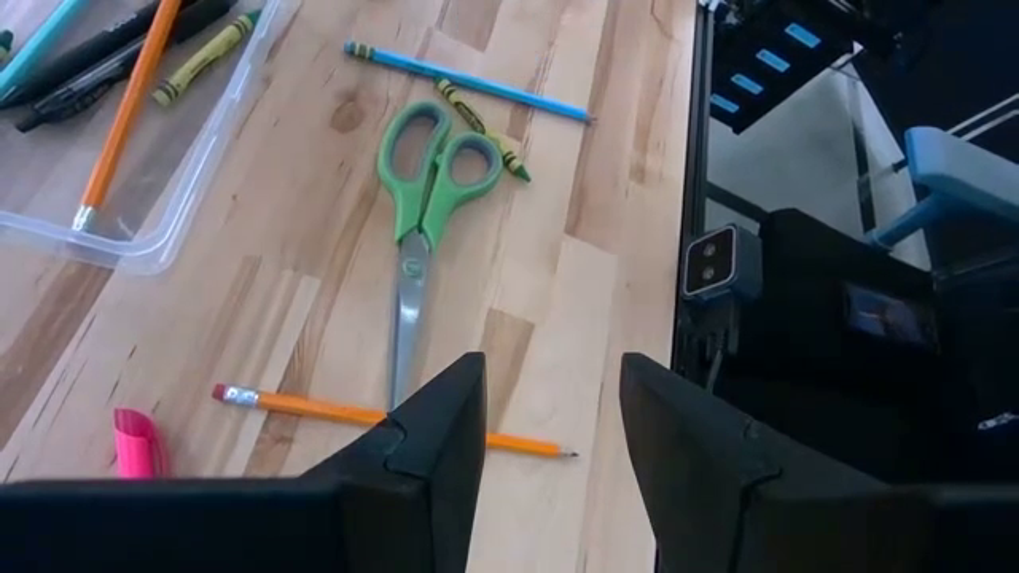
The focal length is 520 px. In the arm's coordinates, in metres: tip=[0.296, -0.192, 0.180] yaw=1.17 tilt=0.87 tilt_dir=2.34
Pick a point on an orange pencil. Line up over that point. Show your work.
Orange pencil: pixel (277, 403)
Spot straight below the gripper: (383, 464)
Error right in the image: about -0.054 m
Error up in the image: about 0.024 m
Image right, in the arm's axes = (cos(yaw), sin(yaw)) = (cos(1.17), sin(1.17)) = (0.390, 0.921)
Image up, in the arm's axes = (-sin(yaw), cos(yaw)) = (-0.921, 0.390)
Move = error right * image right + error up * image up = -0.054 * (0.390, 0.921) + 0.024 * (-0.921, 0.390) = (-0.043, -0.040) m
Goal = tip + move = (0.296, -0.192) + (-0.043, -0.040) = (0.253, -0.232) m
Length of the move = sqrt((-0.043)^2 + (-0.040)^2) = 0.059 m
Lined up before the move (within 0.02 m)? 0.059 >= 0.02, so no
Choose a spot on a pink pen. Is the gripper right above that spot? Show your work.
Pink pen: pixel (144, 463)
Spot straight below the gripper: (383, 464)
Error right in the image: about -0.101 m
Error up in the image: about -0.006 m
Image right, in the arm's axes = (cos(yaw), sin(yaw)) = (cos(1.17), sin(1.17)) = (0.390, 0.921)
Image up, in the arm's axes = (-sin(yaw), cos(yaw)) = (-0.921, 0.390)
Move = error right * image right + error up * image up = -0.101 * (0.390, 0.921) + (-0.006) * (-0.921, 0.390) = (-0.034, -0.095) m
Goal = tip + move = (0.296, -0.192) + (-0.034, -0.095) = (0.262, -0.287) m
Length of the move = sqrt((-0.034)^2 + (-0.095)^2) = 0.101 m
Lined up (within 0.02 m)? 0.101 >= 0.02, so no
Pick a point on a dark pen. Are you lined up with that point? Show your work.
Dark pen: pixel (86, 88)
Spot straight below the gripper: (383, 464)
Error right in the image: about -0.169 m
Error up in the image: about 0.172 m
Image right, in the arm's axes = (cos(yaw), sin(yaw)) = (cos(1.17), sin(1.17)) = (0.390, 0.921)
Image up, in the arm's axes = (-sin(yaw), cos(yaw)) = (-0.921, 0.390)
Move = error right * image right + error up * image up = -0.169 * (0.390, 0.921) + 0.172 * (-0.921, 0.390) = (-0.224, -0.089) m
Goal = tip + move = (0.296, -0.192) + (-0.224, -0.089) = (0.072, -0.281) m
Length of the move = sqrt((-0.224)^2 + (-0.089)^2) = 0.241 m
Lined up (within 0.02 m)? 0.241 >= 0.02, so no
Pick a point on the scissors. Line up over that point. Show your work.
Scissors: pixel (430, 193)
Spot straight below the gripper: (383, 464)
Error right in the image: about 0.009 m
Error up in the image: about 0.156 m
Image right, in the arm's axes = (cos(yaw), sin(yaw)) = (cos(1.17), sin(1.17)) = (0.390, 0.921)
Image up, in the arm's axes = (-sin(yaw), cos(yaw)) = (-0.921, 0.390)
Move = error right * image right + error up * image up = 0.009 * (0.390, 0.921) + 0.156 * (-0.921, 0.390) = (-0.140, 0.069) m
Goal = tip + move = (0.296, -0.192) + (-0.140, 0.069) = (0.156, -0.123) m
Length of the move = sqrt((-0.140)^2 + 0.069^2) = 0.156 m
Lined up before the move (within 0.02 m)? 0.156 >= 0.02, so no
